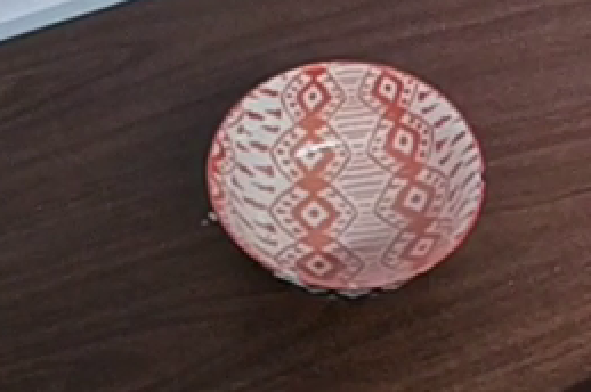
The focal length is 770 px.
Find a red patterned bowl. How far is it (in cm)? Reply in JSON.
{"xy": [347, 183], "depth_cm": 37.4}
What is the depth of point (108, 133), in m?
0.406
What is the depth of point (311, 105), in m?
0.363
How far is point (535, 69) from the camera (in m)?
0.427
